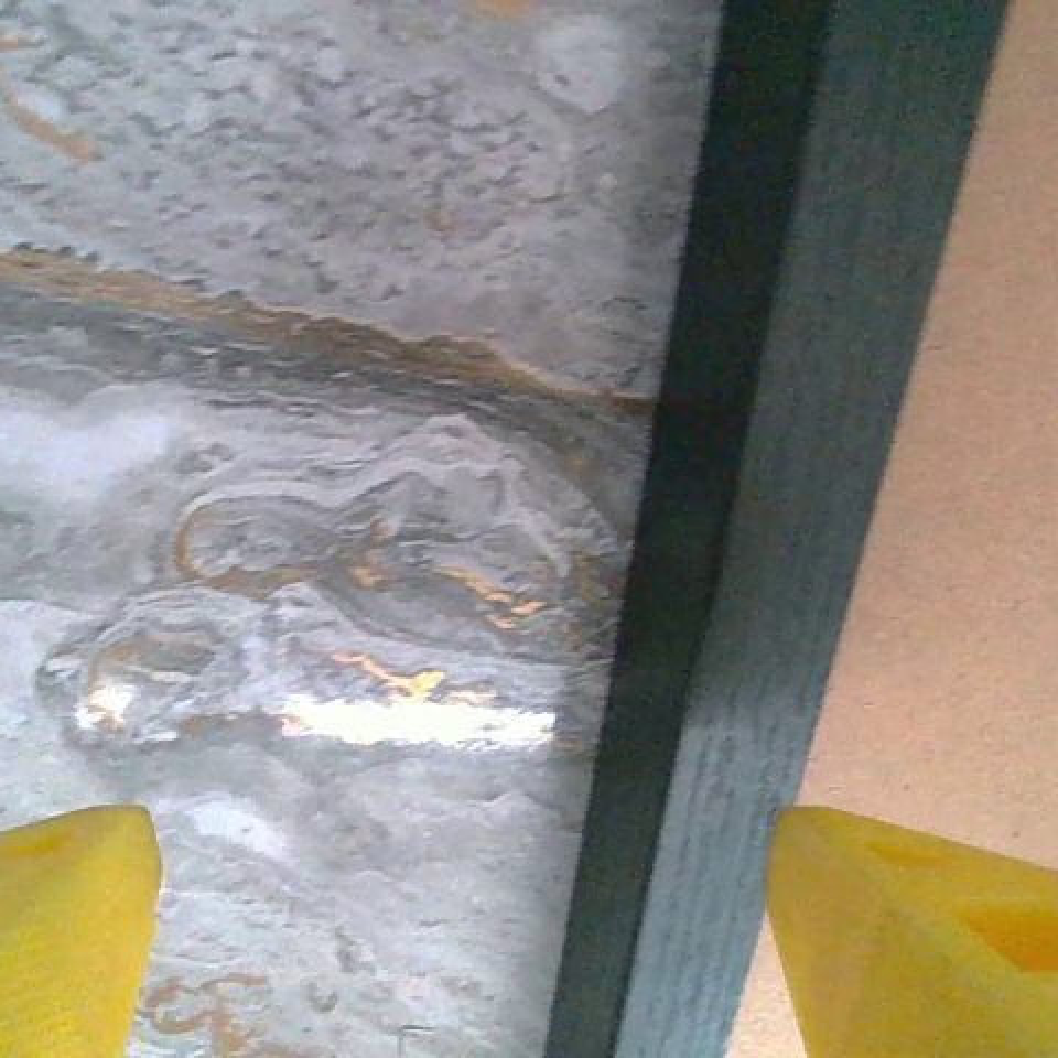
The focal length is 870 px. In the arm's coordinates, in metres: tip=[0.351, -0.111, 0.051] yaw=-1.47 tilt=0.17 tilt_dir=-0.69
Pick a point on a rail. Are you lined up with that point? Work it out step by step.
Rail: at (772, 552)
Spot straight below the gripper: (432, 689)
Gap right in the picture ≈ 0.040 m
Gap up in the picture ≈ 0.027 m
Picture right, in the arm's axes = (cos(yaw), sin(yaw)) = (cos(-1.47), sin(-1.47)) = (0.101, -0.995)
Picture up, in the arm's axes = (-sin(yaw), cos(yaw)) = (0.995, 0.101)
Move = gap right × picture right + gap up × picture up = 0.040 × (0.101, -0.995) + 0.027 × (0.995, 0.101) = (0.031, -0.037) m
New position = tip + move = (0.351, -0.111) + (0.031, -0.037) = (0.382, -0.148) m
Distance to move = √(0.031² + (-0.037)²) = 0.048 m
Lined up (within 0.02 m)? 0.048 ≥ 0.02, so no
